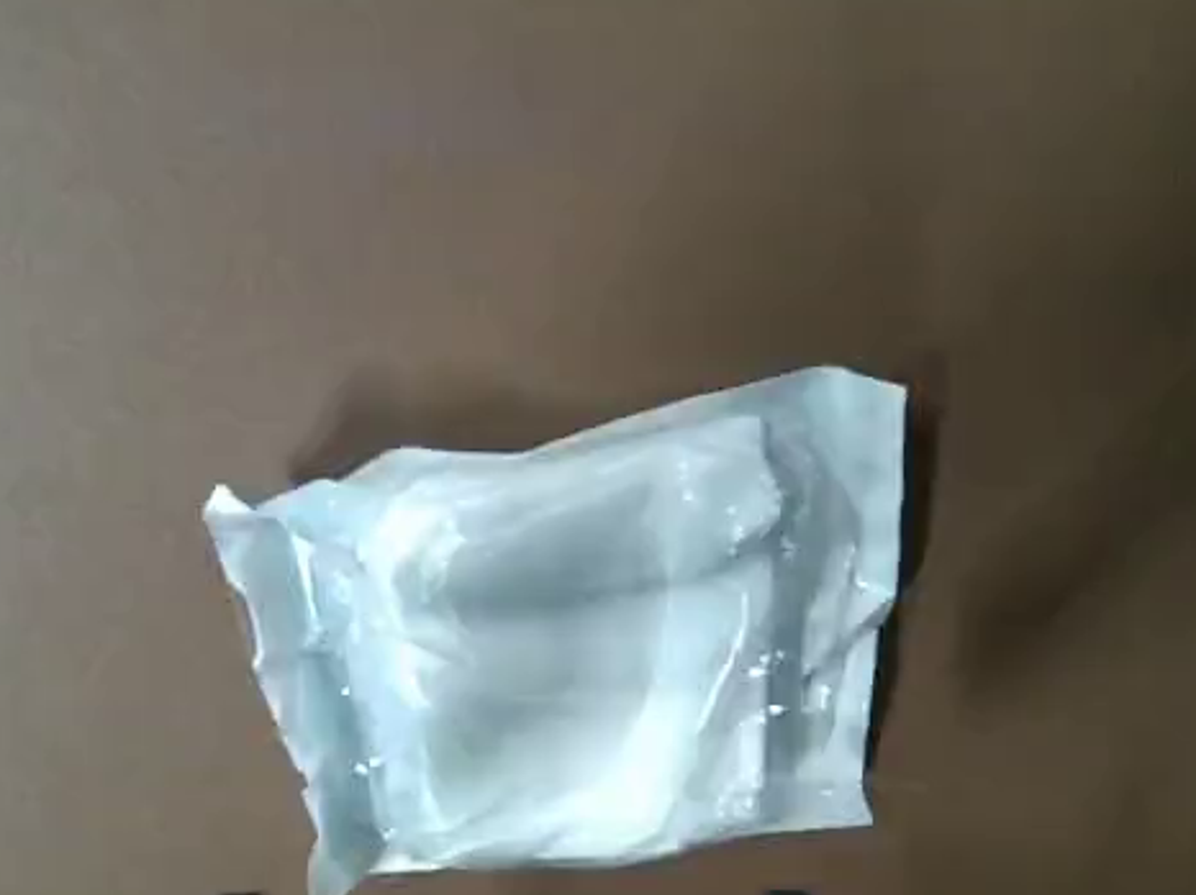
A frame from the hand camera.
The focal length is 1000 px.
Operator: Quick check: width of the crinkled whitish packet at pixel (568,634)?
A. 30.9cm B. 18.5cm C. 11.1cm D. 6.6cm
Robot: C
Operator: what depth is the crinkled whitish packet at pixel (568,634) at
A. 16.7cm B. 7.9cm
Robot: A
